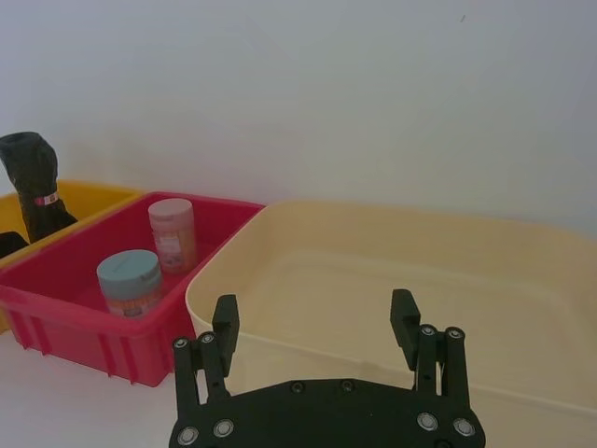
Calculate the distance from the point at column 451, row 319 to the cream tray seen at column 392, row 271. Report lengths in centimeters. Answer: About 9.6 cm, straight-line.
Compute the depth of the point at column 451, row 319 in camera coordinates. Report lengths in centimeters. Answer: 36.9 cm from the camera.
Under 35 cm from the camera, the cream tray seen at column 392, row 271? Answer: No
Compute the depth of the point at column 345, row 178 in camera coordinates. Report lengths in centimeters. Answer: Looks like 44.9 cm.
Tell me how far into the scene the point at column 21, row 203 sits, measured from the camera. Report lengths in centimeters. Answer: It's roughly 42.2 cm from the lens.
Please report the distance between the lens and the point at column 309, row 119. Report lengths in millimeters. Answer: 428 mm, roughly.
